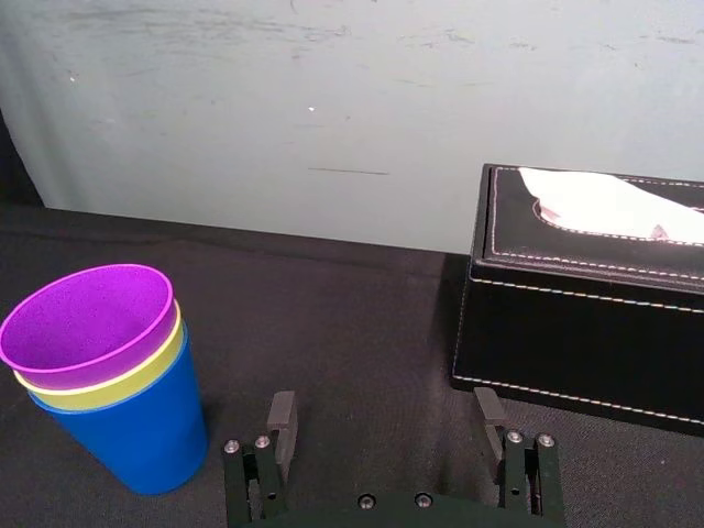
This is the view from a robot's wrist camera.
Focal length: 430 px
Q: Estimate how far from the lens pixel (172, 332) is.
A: 17.7 cm
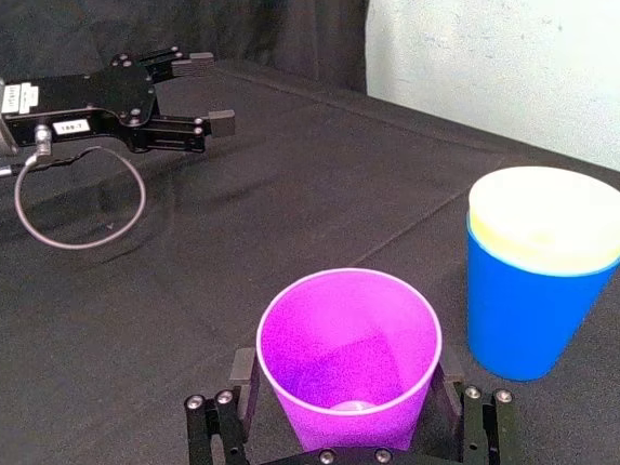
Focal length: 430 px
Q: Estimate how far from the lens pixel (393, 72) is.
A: 86.5 cm
